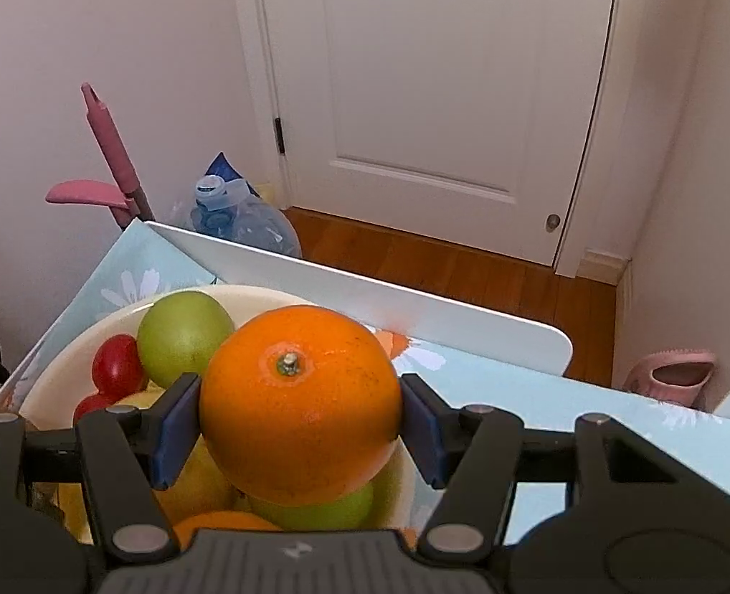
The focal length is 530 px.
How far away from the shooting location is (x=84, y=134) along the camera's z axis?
794 mm

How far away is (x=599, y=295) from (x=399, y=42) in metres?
0.812

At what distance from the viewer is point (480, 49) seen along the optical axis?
1.010m

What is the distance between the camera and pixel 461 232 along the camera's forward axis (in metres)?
1.407

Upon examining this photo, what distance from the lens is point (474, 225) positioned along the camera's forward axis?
1.376m

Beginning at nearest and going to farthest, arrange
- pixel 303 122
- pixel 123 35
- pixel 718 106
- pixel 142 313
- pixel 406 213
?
pixel 142 313, pixel 718 106, pixel 123 35, pixel 303 122, pixel 406 213

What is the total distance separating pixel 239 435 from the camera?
0.118 metres

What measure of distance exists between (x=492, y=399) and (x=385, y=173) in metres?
1.125

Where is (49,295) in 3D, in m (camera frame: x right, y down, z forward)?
(-0.545, 0.005, 0.818)

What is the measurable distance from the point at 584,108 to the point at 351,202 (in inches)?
27.14

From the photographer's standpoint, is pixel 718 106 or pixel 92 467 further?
pixel 718 106

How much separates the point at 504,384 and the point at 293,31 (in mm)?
1081

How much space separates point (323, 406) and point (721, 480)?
0.261 meters

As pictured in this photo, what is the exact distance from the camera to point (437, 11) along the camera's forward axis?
98.0 centimetres

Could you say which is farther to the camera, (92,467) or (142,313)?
(142,313)

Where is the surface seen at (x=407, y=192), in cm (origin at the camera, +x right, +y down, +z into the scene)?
(11.3, -26.8, 136.7)

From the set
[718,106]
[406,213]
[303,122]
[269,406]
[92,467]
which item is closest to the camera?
[92,467]

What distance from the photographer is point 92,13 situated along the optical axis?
0.711 meters

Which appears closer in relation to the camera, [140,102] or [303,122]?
[140,102]

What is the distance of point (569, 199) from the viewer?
120.8cm

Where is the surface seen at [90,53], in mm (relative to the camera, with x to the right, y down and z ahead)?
(-452, -407, 743)

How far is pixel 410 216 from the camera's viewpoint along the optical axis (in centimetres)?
142.7

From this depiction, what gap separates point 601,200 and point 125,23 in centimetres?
109.1
